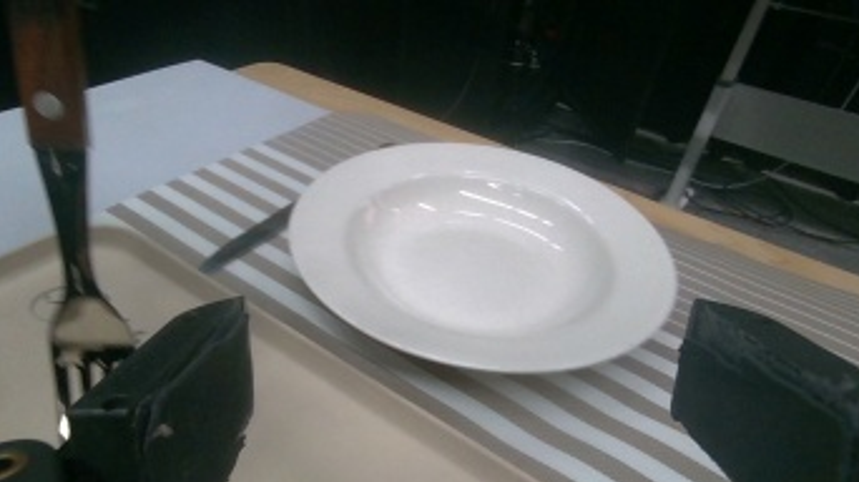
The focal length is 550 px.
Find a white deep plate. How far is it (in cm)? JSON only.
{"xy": [470, 249], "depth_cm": 34.1}
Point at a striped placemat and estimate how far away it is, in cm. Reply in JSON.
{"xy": [576, 423], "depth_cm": 25.5}
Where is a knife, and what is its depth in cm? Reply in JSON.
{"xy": [267, 229], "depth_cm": 34.7}
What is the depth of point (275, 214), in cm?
36.0
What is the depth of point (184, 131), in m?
0.444
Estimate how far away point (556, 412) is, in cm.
25.9
